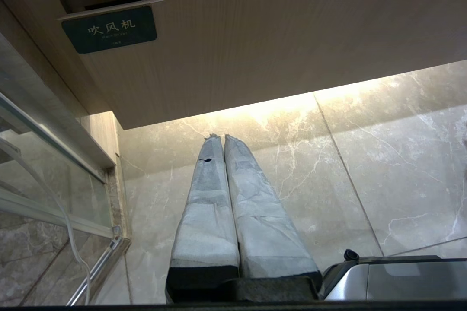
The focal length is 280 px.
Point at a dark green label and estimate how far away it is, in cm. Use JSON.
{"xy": [110, 29], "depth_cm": 36.8}
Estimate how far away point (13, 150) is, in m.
0.322
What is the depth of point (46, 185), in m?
0.375
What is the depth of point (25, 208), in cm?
31.4
